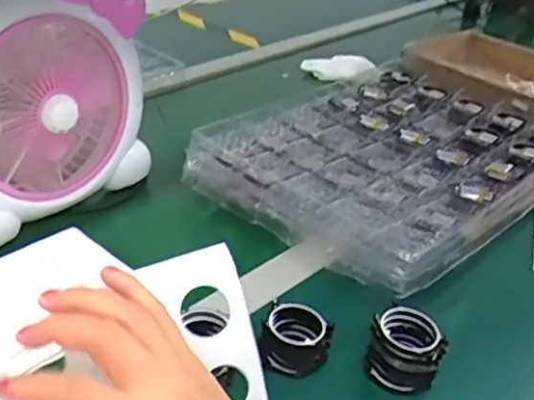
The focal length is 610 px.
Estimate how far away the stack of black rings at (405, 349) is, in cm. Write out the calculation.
Endpoints: (417, 309), (392, 392)
Real size ~ 6.9 cm
Size in the image = sqrt((417 - 392)**2 + (392 - 309)**2) = 87 px
Distance from the camera = focal length * real size / size in the image = 610 * 6.9 / 87 = 48.4 cm
